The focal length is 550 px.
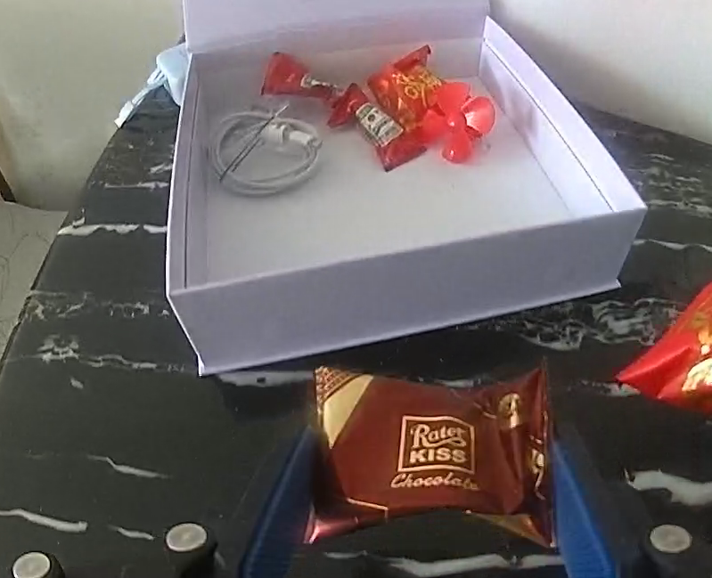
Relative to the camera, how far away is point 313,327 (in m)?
0.247

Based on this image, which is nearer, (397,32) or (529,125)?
(529,125)

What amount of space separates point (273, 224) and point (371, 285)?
10.3 centimetres

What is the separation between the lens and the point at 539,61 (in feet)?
1.232

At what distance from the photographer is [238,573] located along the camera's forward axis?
73mm

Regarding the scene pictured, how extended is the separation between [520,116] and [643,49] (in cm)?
10.9

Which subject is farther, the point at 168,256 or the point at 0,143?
the point at 0,143

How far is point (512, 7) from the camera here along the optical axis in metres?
0.359

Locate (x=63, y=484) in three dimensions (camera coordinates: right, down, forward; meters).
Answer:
(-0.142, 0.091, 0.223)

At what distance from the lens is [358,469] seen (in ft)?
0.370

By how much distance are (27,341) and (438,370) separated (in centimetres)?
23.1

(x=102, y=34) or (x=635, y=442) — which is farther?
(x=102, y=34)

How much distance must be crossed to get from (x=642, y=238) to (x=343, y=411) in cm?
25.2

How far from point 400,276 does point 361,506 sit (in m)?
0.134

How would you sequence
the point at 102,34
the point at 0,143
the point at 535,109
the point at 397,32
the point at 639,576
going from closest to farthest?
the point at 639,576 < the point at 535,109 < the point at 397,32 < the point at 102,34 < the point at 0,143

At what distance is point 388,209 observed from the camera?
0.315 meters

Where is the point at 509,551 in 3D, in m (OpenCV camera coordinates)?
(0.059, 0.106, 0.196)

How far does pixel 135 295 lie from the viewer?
290mm

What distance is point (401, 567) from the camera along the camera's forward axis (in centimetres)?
19.6

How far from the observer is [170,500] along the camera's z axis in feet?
0.716

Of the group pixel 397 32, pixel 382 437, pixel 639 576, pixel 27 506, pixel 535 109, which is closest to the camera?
pixel 639 576

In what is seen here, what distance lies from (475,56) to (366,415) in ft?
1.150

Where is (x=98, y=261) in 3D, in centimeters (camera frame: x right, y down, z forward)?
(-15.8, -1.6, 30.8)
